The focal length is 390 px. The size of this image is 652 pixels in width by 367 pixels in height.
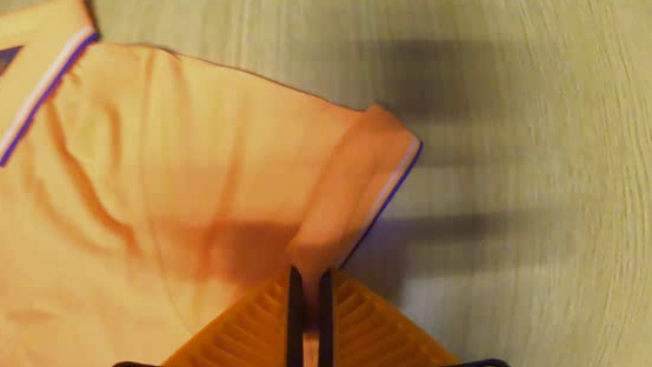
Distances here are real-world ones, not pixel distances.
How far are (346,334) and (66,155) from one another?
0.168 meters

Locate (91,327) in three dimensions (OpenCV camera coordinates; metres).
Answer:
(-0.118, 0.093, 0.157)

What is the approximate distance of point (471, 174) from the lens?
0.515ft

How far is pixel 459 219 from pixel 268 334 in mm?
95

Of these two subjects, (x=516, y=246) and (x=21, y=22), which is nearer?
(x=516, y=246)

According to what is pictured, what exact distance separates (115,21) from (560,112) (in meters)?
0.250

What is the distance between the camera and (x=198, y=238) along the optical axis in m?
0.162

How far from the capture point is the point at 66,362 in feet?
0.503

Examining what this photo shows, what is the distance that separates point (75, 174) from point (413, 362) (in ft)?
0.587

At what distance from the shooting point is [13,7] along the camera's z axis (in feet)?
0.605

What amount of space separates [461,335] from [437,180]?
82mm

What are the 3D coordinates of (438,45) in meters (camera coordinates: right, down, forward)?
(0.055, -0.073, 0.164)

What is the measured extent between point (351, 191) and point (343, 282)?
0.043 m

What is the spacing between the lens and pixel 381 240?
158 millimetres

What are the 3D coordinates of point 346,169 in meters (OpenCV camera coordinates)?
(0.009, -0.006, 0.156)

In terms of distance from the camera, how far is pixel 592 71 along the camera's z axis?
6.10 inches

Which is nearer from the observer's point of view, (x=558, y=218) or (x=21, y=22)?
(x=558, y=218)

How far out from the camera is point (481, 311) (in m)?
0.150

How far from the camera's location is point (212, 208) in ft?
0.533

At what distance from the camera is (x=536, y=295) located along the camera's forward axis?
0.146 m
